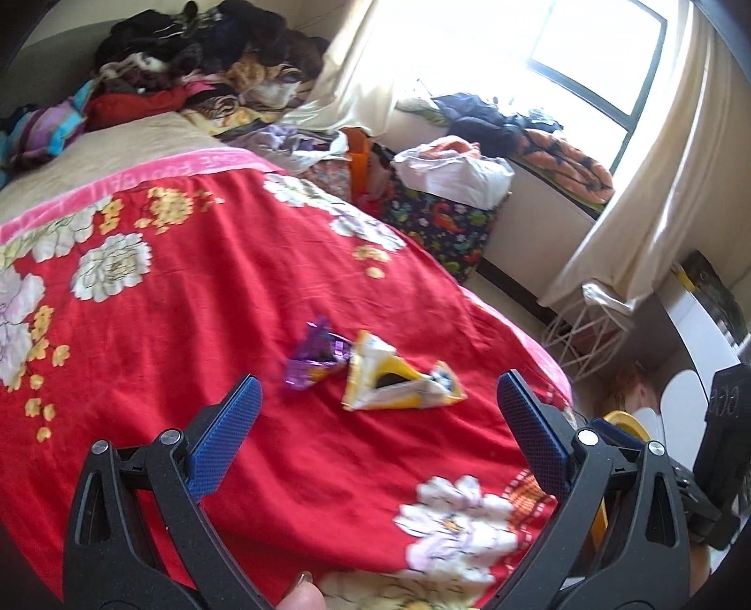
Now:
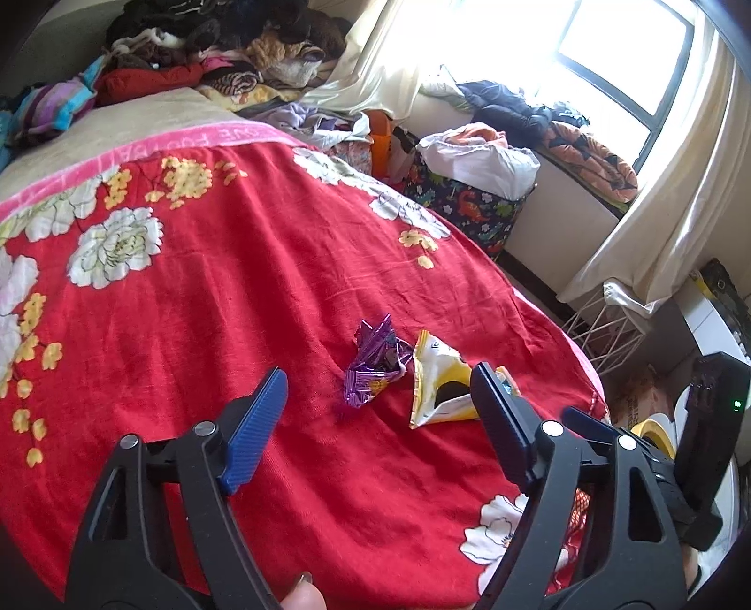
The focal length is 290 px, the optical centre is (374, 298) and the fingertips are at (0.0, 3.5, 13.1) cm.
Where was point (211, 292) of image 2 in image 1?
[189, 303]
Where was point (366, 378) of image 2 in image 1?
[305, 367]
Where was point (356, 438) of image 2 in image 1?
[299, 415]
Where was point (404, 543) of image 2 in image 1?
[337, 507]
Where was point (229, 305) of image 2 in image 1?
[203, 312]
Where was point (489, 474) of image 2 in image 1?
[428, 457]
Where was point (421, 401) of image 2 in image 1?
[357, 388]
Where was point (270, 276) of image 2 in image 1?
[236, 289]
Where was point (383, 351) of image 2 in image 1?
[322, 346]
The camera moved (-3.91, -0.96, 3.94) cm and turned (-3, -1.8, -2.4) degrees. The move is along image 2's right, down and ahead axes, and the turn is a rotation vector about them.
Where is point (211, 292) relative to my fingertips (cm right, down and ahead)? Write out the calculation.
In image 1: (189, 303)
Lens distortion: large, but it mostly cancels out here
Corrected for the turn = (189, 303) rotated by (3, 1.8, 2.4) degrees = (202, 280)
Disparity in y = 280 - 292 = -12 px
Pixels from centre = 280 - 298 = -18 px
Depth = (focal length · move down - pixels from centre · move ahead) / disparity = (290 · (-0.96) - (-18) · 3.94) / (-12) = (-278.4 - (-70.92)) / (-12) = -207.48 / (-12) = 17.3 cm
Right of the camera ≈ -11.1 cm
Down from the camera ≈ -0.4 cm
Offset = (right, down, depth) - fingertips = (-11.1, -0.4, 17.3) - (0.0, 3.5, 13.1) = (-11.1, -3.9, 4.2) cm
Between the fingers? no
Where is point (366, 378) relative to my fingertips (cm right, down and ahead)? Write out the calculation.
In image 1: (305, 367)
Lens distortion: small
Corrected for the turn = (305, 367) rotated by (3, 1.8, 2.4) degrees = (313, 348)
Disparity in x = 313 - 366 = -53 px
Pixels from centre = 313 - 374 = -61 px
Depth = (focal length · move right - pixels from centre · move ahead) / disparity = (290 · (-3.91) - (-61) · 3.94) / (-53) = (-1133.9 - (-240.34)) / (-53) = -893.56 / (-53) = 16.9 cm
Right of the camera ≈ -0.5 cm
Down from the camera ≈ 4.8 cm
Offset = (right, down, depth) - fingertips = (-0.5, 4.8, 16.9) - (0.0, 3.5, 13.1) = (-0.5, 1.3, 3.8) cm
Between the fingers? no
